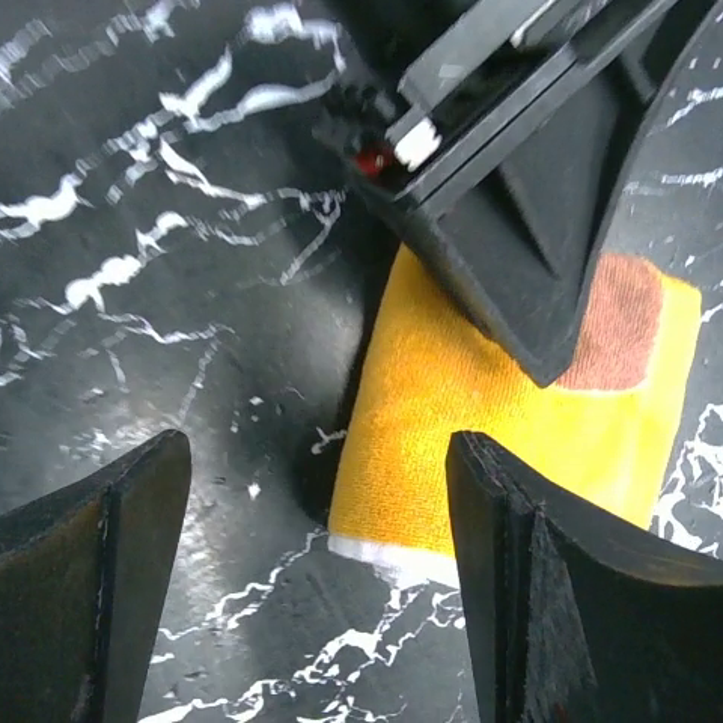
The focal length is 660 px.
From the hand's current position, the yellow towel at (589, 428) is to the right.
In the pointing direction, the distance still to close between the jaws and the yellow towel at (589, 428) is 2 inches.
